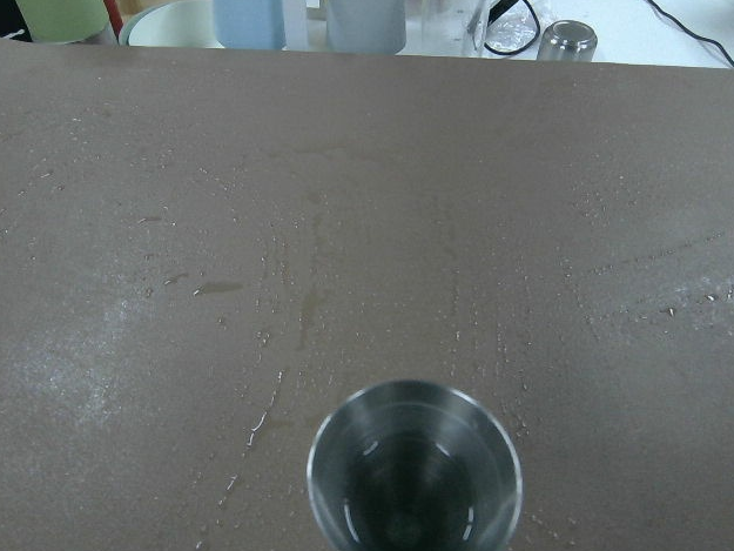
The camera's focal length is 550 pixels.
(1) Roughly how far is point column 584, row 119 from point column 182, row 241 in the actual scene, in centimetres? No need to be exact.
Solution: It comes to 29 cm.
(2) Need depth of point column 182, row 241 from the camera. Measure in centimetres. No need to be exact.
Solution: About 32 cm from the camera.
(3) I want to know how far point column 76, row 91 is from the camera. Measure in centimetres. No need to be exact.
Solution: 41 cm, roughly.
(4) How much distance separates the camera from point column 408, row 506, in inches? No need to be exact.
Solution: Approximately 7 in.
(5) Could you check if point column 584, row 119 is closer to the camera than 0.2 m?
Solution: No.
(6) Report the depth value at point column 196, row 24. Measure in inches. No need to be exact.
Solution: Its depth is about 23 in.
